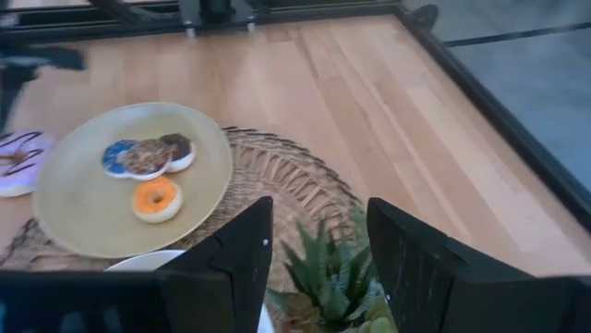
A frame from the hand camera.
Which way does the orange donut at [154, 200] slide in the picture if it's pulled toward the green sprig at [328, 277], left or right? right
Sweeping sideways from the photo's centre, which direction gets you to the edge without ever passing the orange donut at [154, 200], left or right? right
